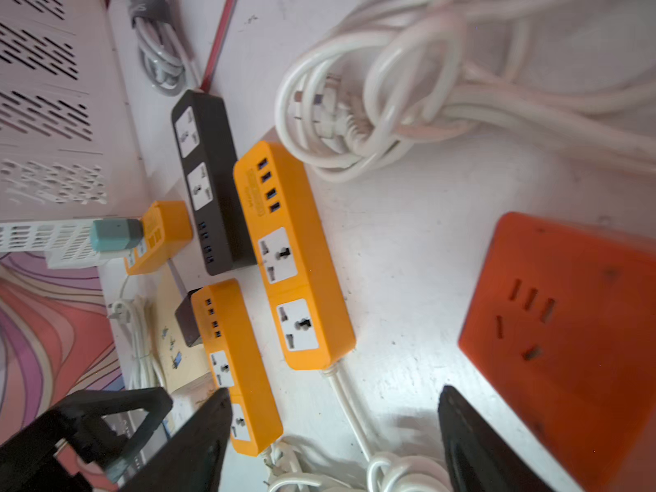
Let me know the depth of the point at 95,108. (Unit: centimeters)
Roughly 38.3 centimeters
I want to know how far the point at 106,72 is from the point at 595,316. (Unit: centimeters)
Roughly 56.8 centimeters
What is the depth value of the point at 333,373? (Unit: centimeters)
Roughly 21.3 centimeters
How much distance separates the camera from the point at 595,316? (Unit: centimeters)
Roughly 7.7 centimeters
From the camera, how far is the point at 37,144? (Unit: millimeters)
Roughly 330 millimeters
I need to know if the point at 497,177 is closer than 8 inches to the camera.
Yes
